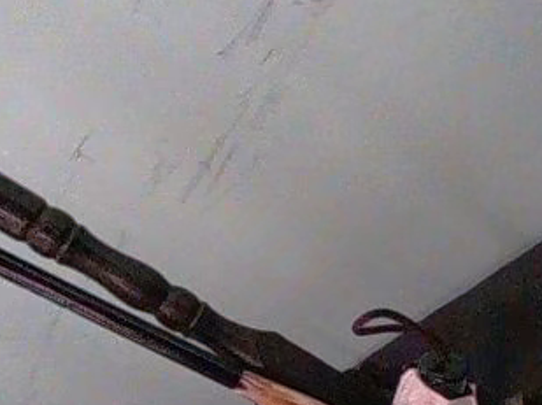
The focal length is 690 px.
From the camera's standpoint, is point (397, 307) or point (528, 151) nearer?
point (528, 151)

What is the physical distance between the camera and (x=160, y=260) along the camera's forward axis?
1.450 feet

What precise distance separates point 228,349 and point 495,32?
0.184 metres

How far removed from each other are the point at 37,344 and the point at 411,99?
36.3cm

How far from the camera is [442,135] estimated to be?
1.096 feet

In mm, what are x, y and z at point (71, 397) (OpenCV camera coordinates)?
(-169, 166, 586)

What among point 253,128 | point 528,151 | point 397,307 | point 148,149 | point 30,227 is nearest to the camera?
point 30,227

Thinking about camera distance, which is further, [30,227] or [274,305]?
[274,305]

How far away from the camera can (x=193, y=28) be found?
33.0 centimetres

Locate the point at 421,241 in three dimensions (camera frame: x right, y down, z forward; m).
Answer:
(0.084, 0.021, 0.379)

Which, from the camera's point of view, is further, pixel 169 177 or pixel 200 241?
pixel 200 241

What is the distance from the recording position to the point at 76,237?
0.634 feet

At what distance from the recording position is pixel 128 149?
38.8 cm

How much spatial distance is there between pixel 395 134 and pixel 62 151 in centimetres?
18.6

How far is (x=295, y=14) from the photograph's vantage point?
314 millimetres

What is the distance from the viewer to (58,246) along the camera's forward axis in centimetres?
19.2

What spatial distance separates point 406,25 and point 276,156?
9.9cm

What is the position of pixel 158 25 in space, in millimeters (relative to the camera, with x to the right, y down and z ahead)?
(-50, -80, 334)

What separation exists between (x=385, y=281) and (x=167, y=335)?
23.4 centimetres

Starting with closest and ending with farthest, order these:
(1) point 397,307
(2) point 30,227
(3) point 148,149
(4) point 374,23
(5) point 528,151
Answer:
(2) point 30,227, (4) point 374,23, (5) point 528,151, (3) point 148,149, (1) point 397,307

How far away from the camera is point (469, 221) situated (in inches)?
14.30

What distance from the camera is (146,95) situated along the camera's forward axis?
0.361 m

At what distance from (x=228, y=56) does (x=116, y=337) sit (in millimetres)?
261
